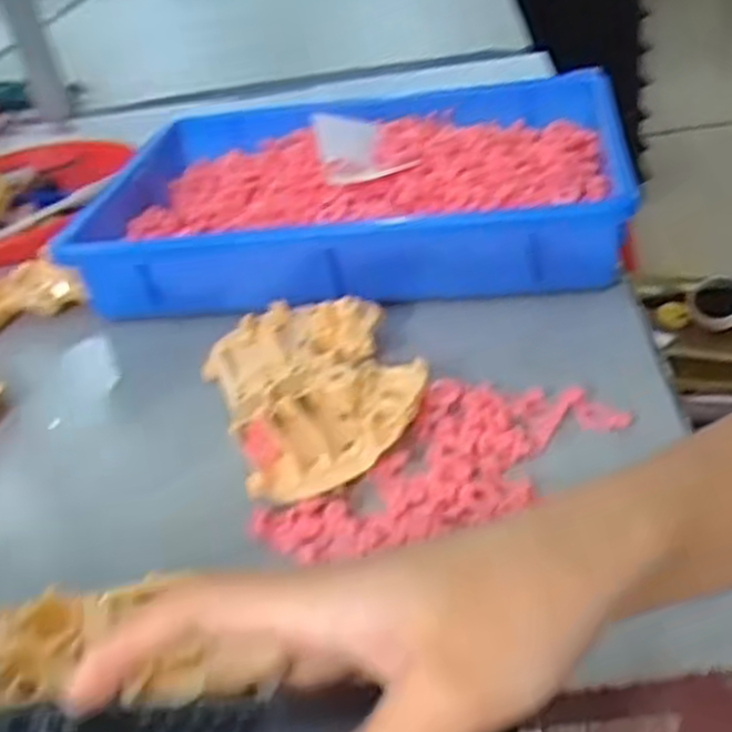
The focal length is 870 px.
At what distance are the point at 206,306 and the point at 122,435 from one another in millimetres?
108

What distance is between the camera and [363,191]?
585 millimetres

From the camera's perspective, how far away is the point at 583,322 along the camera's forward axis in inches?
20.24

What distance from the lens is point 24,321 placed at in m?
0.607

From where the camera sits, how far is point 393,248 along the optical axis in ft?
1.699

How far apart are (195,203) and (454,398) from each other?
0.330m

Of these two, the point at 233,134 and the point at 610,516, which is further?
the point at 233,134

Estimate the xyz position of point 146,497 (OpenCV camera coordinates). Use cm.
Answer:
(-11.5, 6.9, 46.5)

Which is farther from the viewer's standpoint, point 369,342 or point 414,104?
point 414,104

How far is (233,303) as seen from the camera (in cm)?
56.4

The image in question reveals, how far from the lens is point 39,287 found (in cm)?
63.9

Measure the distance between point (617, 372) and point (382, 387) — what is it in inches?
4.99

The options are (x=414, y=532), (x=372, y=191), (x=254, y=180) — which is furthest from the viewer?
(x=254, y=180)

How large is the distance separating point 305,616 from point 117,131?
3.155 feet

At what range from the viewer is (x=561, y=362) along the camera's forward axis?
1.588 feet

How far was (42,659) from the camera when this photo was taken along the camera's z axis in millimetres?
337

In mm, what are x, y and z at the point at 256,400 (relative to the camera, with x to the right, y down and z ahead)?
(-59, 19, 472)

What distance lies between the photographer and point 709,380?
1.229 metres

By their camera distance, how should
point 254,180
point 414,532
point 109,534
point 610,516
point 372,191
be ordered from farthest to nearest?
1. point 254,180
2. point 372,191
3. point 109,534
4. point 414,532
5. point 610,516

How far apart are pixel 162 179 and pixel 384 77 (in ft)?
1.334

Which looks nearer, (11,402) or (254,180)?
(11,402)

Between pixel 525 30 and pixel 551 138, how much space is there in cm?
170.4

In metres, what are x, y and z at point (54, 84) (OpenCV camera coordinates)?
(-0.412, -0.373, 1.140)
